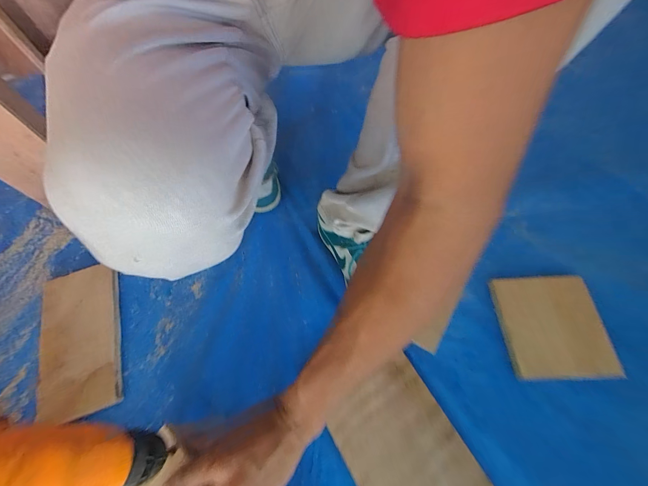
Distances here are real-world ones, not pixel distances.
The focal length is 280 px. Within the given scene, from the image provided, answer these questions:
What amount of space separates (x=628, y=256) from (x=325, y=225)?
0.56 meters

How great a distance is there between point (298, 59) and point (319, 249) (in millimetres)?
317

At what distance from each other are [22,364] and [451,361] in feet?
2.42

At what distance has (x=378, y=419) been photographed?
43.0cm

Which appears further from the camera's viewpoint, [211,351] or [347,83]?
[347,83]

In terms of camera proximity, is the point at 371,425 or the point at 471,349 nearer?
the point at 371,425

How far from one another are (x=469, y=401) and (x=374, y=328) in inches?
14.37

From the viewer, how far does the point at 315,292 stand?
526 millimetres

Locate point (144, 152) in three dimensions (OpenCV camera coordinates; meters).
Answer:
(-0.096, -0.049, 0.152)

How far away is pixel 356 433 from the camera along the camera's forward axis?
42.0 centimetres

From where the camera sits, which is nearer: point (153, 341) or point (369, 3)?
point (369, 3)

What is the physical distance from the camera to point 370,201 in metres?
0.37

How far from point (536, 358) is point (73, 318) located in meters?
0.80

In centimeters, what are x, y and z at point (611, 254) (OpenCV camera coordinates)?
(56.6, 2.3, 55.9)

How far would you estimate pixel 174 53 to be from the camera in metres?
0.21

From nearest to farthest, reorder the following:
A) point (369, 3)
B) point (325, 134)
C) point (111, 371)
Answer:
1. point (369, 3)
2. point (111, 371)
3. point (325, 134)

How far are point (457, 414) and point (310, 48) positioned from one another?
562 mm

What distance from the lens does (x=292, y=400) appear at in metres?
0.28

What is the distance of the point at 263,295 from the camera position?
20.92 inches

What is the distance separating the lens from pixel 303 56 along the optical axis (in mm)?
368

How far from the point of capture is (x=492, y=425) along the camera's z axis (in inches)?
17.16

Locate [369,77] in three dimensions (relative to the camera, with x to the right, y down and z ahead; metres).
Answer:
(0.123, -0.447, 0.768)

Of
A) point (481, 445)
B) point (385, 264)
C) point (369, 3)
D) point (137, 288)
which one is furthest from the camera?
point (137, 288)
